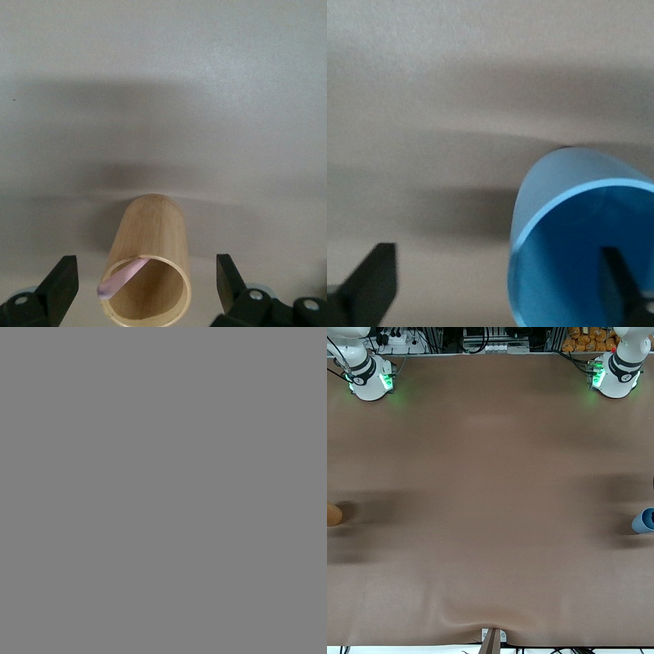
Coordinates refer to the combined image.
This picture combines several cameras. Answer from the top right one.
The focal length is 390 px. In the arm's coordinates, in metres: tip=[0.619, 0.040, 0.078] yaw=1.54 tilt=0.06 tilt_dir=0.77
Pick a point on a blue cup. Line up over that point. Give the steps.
Blue cup: pixel (567, 253)
Where the gripper would land: (500, 206)
Error right in the picture ≈ 0.040 m
Error up in the picture ≈ -0.022 m
Picture right, in the arm's axes = (cos(yaw), sin(yaw)) = (cos(1.54), sin(1.54)) = (0.031, 1.000)
Picture up, in the arm's axes = (-sin(yaw), cos(yaw)) = (-1.000, 0.031)
Move = error right × picture right + error up × picture up = 0.040 × (0.031, 1.000) + (-0.022) × (-1.000, 0.031) = (0.023, 0.039) m
Goal = tip + move = (0.619, 0.040) + (0.023, 0.039) = (0.642, 0.079) m
Distance to move = √(0.023² + 0.039²) = 0.045 m
Lined up already (within 0.02 m)? 0.045 ≥ 0.02, so no
